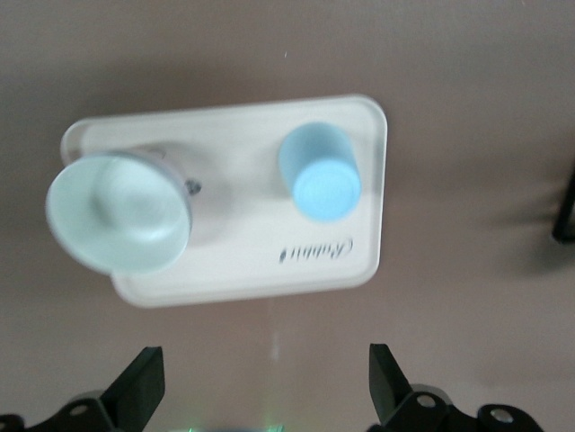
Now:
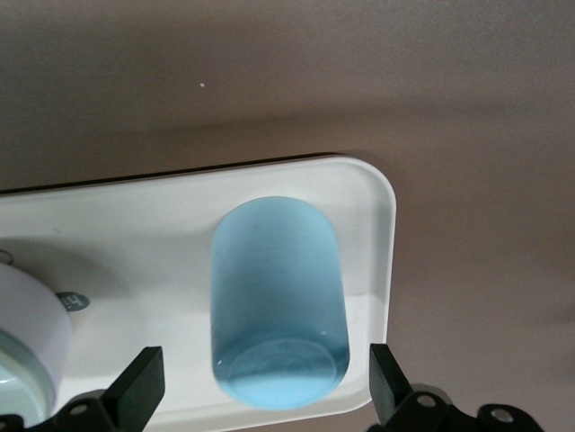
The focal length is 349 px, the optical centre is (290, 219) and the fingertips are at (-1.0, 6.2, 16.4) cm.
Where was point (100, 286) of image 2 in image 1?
[210, 177]
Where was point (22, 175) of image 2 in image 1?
[180, 101]
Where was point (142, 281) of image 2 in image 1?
[235, 175]
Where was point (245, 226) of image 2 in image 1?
[302, 133]
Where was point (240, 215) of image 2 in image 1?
[298, 131]
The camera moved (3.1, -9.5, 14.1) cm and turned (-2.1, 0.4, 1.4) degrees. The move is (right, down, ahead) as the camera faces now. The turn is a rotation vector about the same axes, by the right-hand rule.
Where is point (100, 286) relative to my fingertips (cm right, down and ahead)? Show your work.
Match in image 1: (210, 177)
Lens distortion: small
Without the rotation = (210, 177) rotated by (2.1, -0.4, -1.4) degrees = (206, 166)
Parallax in y = 166 - 286 = -120 px
Pixels from centre = 166 - 219 = -53 px
Depth = (focal length · move down - pixels from centre · move ahead) / parallax = (349 · (-9.5) - (-53) · 14.1) / (-120) = (-3315.5 - (-747.3)) / (-120) = -2568.2 / (-120) = 21.4 cm
Right of the camera = (x - centre x) · depth / focal length = (100 - 290) · 21.4 / 349 = -11.7 cm
Down from the camera = (y - centre y) · depth / focal length = (286 - 219) · 21.4 / 349 = 4.1 cm
From the fingertips = (right, down, depth) - fingertips = (-11.7, 4.1, 21.4) - (-1.0, 6.2, 16.4) = (-10.7, -2.1, 5.0) cm
Is that point where the fingertips would close? no
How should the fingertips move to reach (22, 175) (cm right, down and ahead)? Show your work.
Match in image 1: (180, 101)
Lens distortion: small
Without the rotation = (180, 101) rotated by (2.1, -0.4, -1.4) degrees = (173, 89)
Parallax in x = 173 - 22 = 151 px
Pixels from centre = 173 - 290 = -117 px
Depth = (focal length · move right - pixels from centre · move ahead) / parallax = (349 · 3.1 - (-117) · 14.1) / 151 = (1081.9 - (-1649.7)) / 151 = 2731.6 / 151 = 18.1 cm
Right of the camera = (x - centre x) · depth / focal length = (22 - 290) · 18.1 / 349 = -13.9 cm
Down from the camera = (y - centre y) · depth / focal length = (175 - 219) · 18.1 / 349 = -2.3 cm
From the fingertips = (right, down, depth) - fingertips = (-13.9, -2.3, 18.1) - (-1.0, 6.2, 16.4) = (-12.9, -8.5, 1.7) cm
Is that point where the fingertips would close? no
